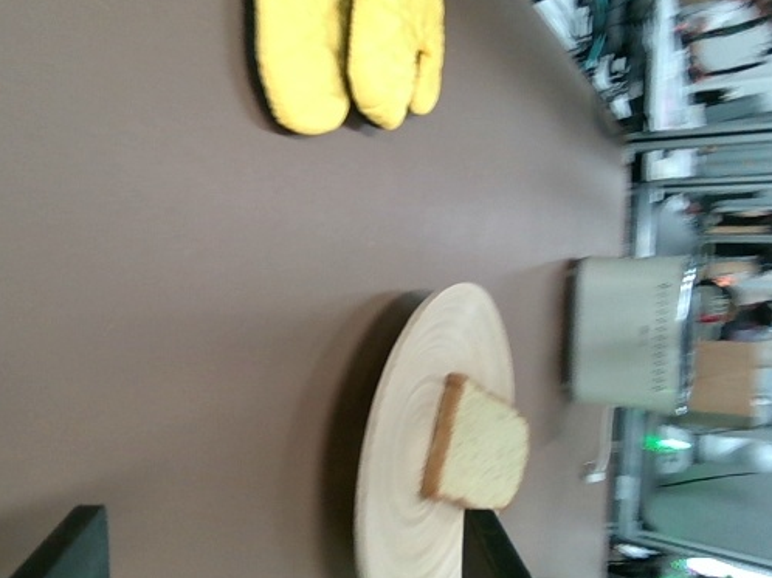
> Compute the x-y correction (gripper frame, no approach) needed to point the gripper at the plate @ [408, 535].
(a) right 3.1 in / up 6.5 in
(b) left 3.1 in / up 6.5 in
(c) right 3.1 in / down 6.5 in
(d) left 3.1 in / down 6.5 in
(c) right 3.1 in / down 6.5 in
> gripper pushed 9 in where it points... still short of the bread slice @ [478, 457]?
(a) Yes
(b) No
(a) Yes
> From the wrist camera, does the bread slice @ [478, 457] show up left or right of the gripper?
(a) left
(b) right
(b) right
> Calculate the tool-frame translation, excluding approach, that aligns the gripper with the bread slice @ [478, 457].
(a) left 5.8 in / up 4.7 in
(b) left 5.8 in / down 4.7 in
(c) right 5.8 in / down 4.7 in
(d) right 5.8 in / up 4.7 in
(c) right 5.8 in / down 4.7 in
